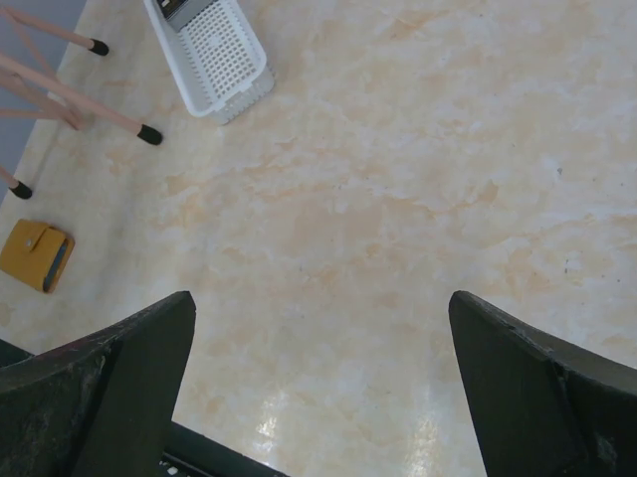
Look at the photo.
The distance from the camera to the spot at (265, 381) is 400mm.
The distance from the camera to the pink stand seen at (147, 133) is 531mm.
The distance from the camera to the spot at (615, 22) is 360mm.
The distance from the camera to the card holder seen at (35, 255) is 557mm.
